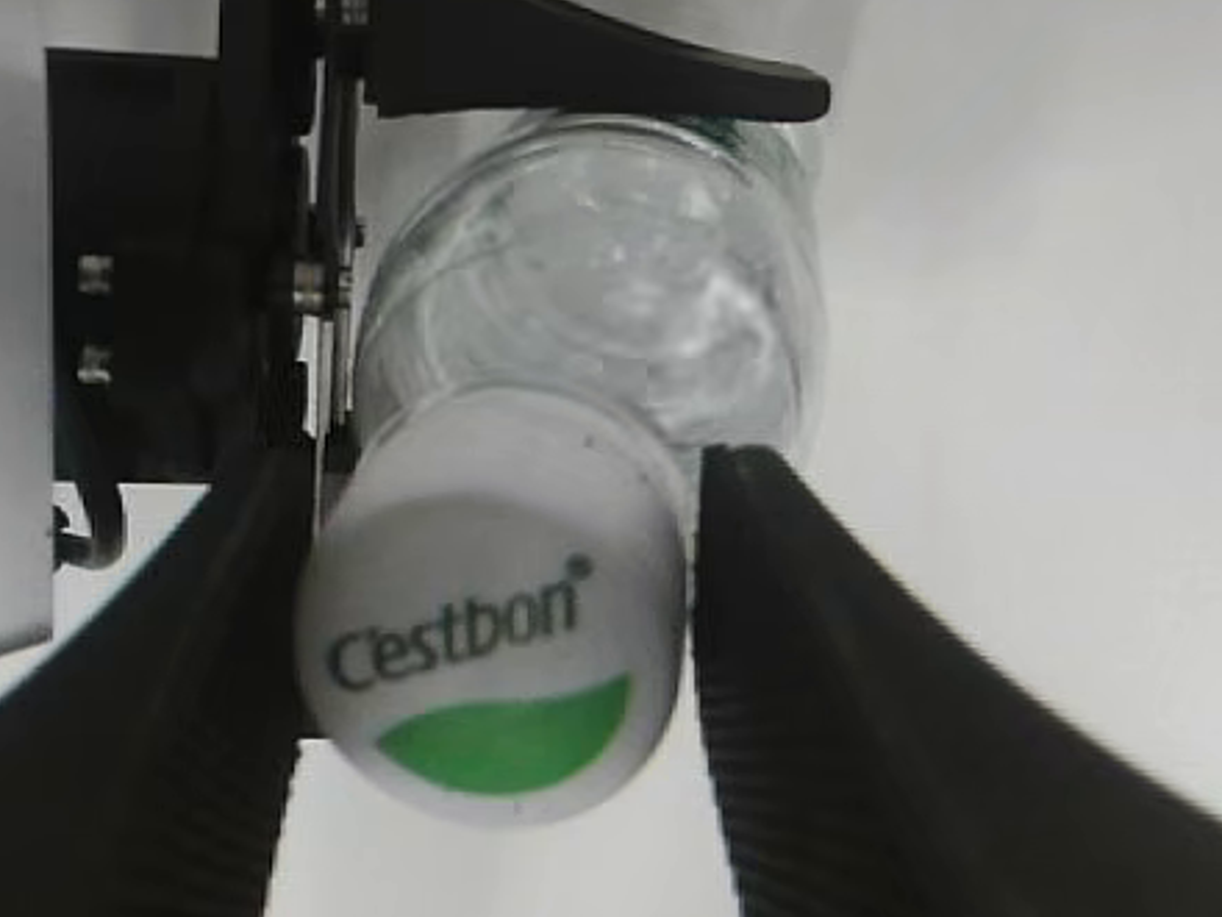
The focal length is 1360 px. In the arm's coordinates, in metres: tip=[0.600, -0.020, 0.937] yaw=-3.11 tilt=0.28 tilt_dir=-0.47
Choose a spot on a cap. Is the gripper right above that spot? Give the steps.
Cap: at (501, 593)
Where the gripper would land: (508, 548)
Error right in the image ≈ 0.003 m
Error up in the image ≈ 0.007 m, ignoring height (the point only appears below the landing spot because of the viewpoint)
Image right, in the arm's axes = (cos(yaw), sin(yaw)) = (cos(-3.11), sin(-3.11)) = (-1.000, -0.032)
Image up, in the arm's axes = (-sin(yaw), cos(yaw)) = (0.032, -1.000)
Move = error right · image right + error up · image up = 0.003 · (-1.000, -0.032) + 0.007 · (0.032, -1.000) = (-0.003, -0.007) m
Goal = tip + move = (0.600, -0.020) + (-0.003, -0.007) = (0.597, -0.027) m
Length of the move = √((-0.003)² + (-0.007)²) = 0.008 m
Lined up (within 0.02 m)? 0.008 < 0.02, so yes
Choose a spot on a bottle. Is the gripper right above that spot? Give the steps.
Bottle: at (598, 273)
Where the gripper would land: (508, 548)
Error right in the image ≈ 0.001 m
Error up in the image ≈ 0.015 m
Image right, in the arm's axes = (cos(yaw), sin(yaw)) = (cos(-3.11), sin(-3.11)) = (-1.000, -0.032)
Image up, in the arm's axes = (-sin(yaw), cos(yaw)) = (0.032, -1.000)
Move = error right · image right + error up · image up = 0.001 · (-1.000, -0.032) + 0.015 · (0.032, -1.000) = (-0.001, -0.015) m
Goal = tip + move = (0.600, -0.020) + (-0.001, -0.015) = (0.599, -0.035) m
Length of the move = √((-0.001)² + (-0.015)²) = 0.015 m
Lined up (within 0.02 m)? 0.015 < 0.02, so yes
